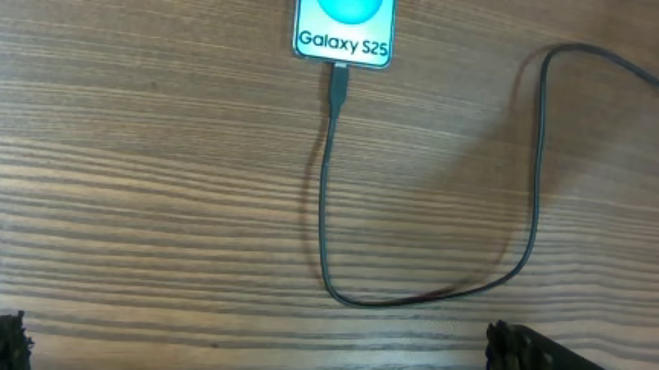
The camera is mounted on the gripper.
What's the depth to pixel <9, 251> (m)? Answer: 0.267 metres
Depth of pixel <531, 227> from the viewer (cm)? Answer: 41.5 centimetres
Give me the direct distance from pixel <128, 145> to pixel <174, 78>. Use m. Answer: 0.050 metres
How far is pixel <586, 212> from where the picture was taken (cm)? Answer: 43.9 centimetres
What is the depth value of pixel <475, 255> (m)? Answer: 0.398 metres
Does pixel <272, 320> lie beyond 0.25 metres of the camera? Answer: Yes
